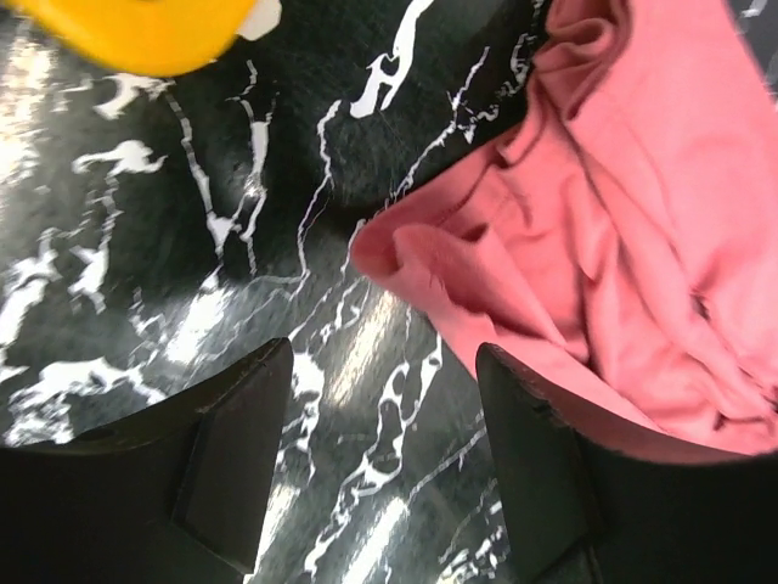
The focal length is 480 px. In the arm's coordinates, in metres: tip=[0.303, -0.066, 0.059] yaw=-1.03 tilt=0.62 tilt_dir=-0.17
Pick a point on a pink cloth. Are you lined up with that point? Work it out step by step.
Pink cloth: pixel (601, 243)
Spot straight below the gripper: (333, 298)
Gap right in the image ~ 0.116 m
Gap up in the image ~ 0.017 m
Image right, in the arm's axes = (cos(yaw), sin(yaw)) = (cos(-1.03), sin(-1.03)) = (0.515, -0.857)
Image up, in the arm's axes = (-sin(yaw), cos(yaw)) = (0.857, 0.515)
Move = gap right * image right + gap up * image up = 0.116 * (0.515, -0.857) + 0.017 * (0.857, 0.515) = (0.074, -0.091) m
Target = tip + move = (0.303, -0.066) + (0.074, -0.091) = (0.377, -0.157) m
Length of the move = sqrt(0.074**2 + (-0.091)**2) = 0.117 m
Lined up (within 0.02 m)? 0.117 >= 0.02, so no
